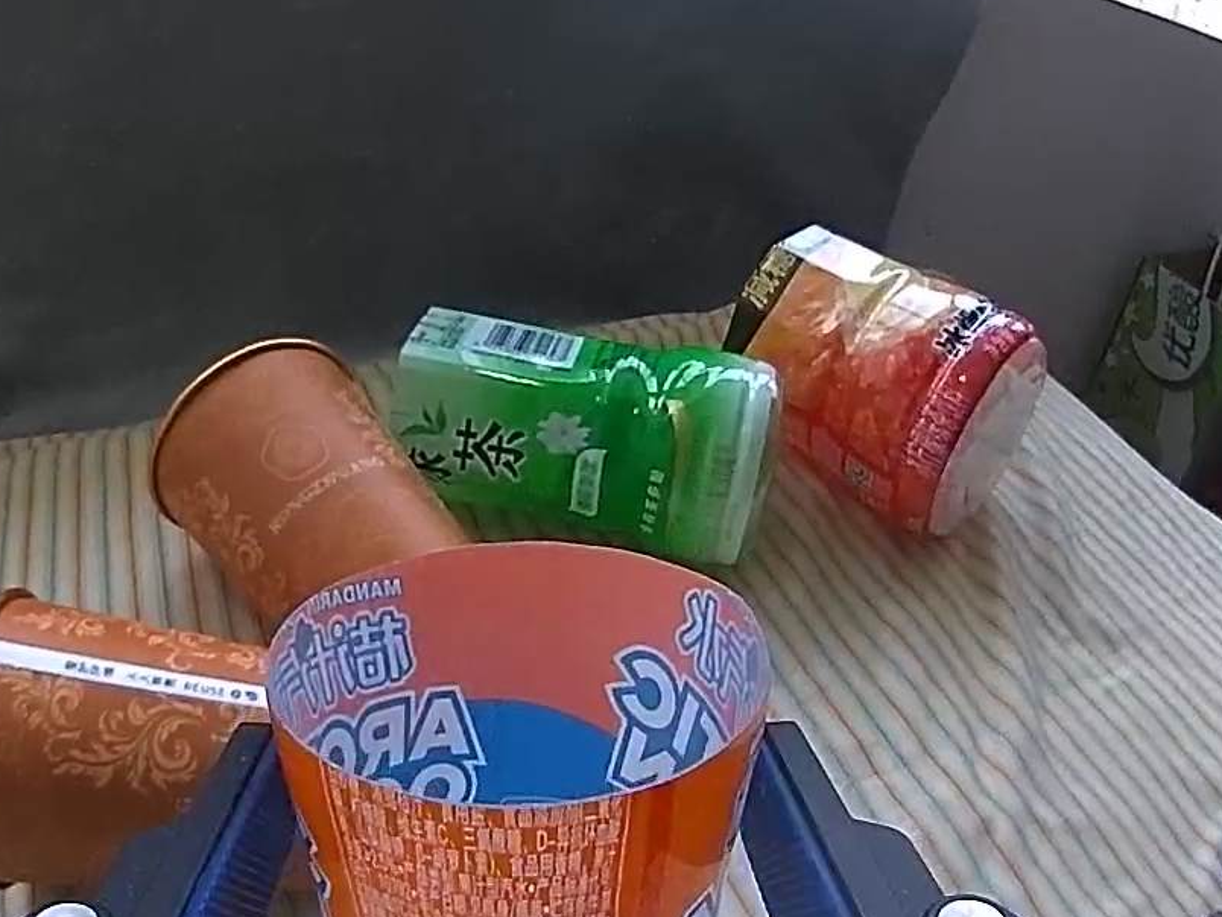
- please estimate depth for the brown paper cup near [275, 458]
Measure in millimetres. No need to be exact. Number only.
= 241
